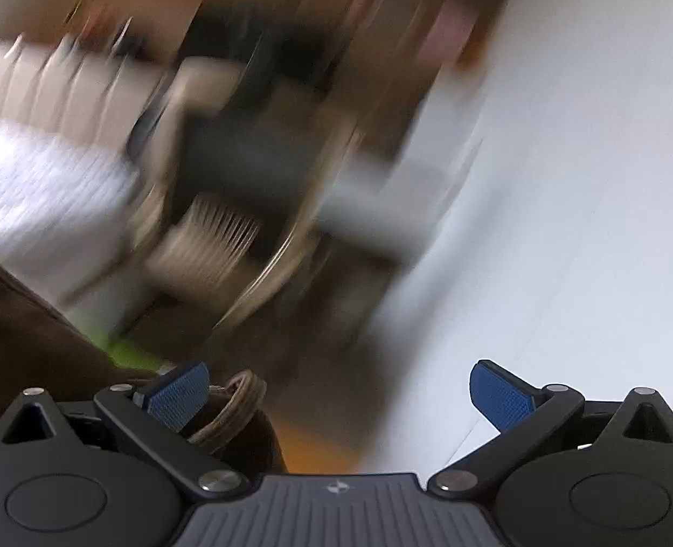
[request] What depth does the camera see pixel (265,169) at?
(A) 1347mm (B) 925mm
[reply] (B) 925mm
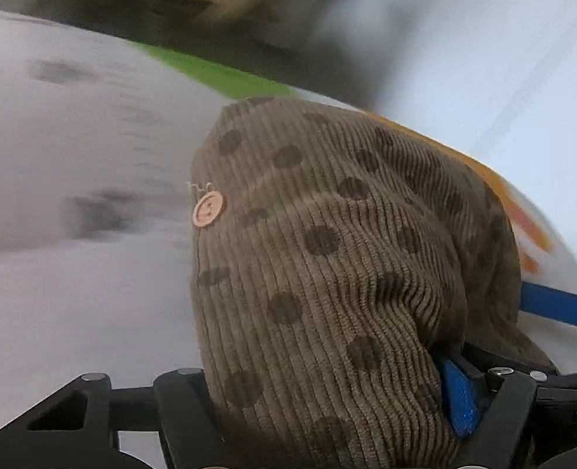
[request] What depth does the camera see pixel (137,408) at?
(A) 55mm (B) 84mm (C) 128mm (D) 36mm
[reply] (B) 84mm
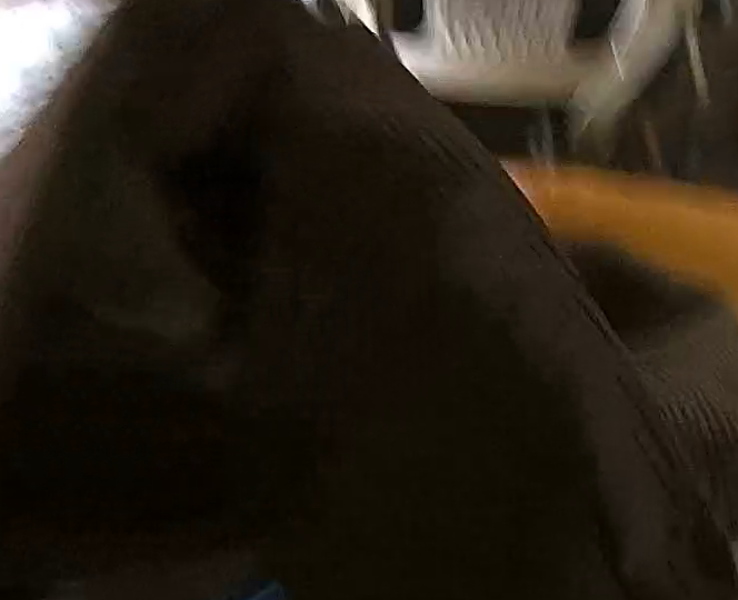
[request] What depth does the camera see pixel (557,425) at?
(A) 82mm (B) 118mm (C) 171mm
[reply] (C) 171mm
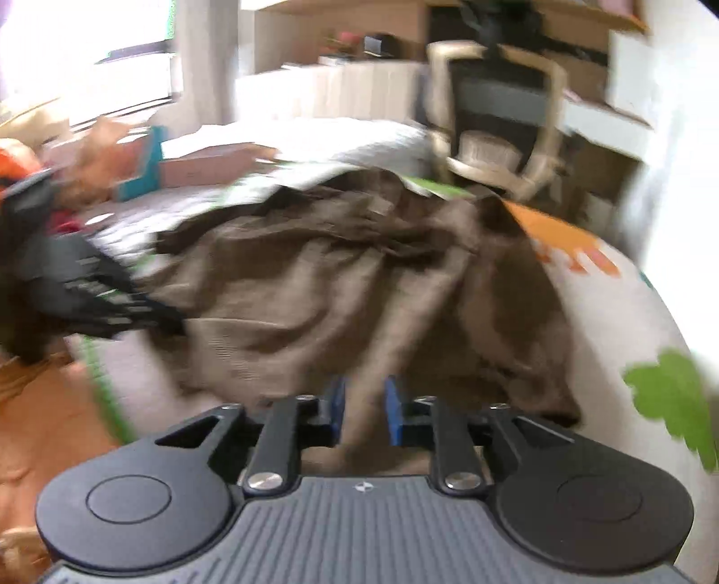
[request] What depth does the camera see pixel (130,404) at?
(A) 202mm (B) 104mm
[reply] (A) 202mm
